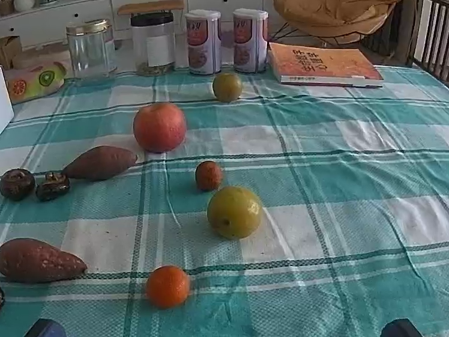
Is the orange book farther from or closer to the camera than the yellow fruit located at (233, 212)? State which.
farther
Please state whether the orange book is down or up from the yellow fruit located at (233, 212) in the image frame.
up
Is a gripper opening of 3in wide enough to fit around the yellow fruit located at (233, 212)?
yep
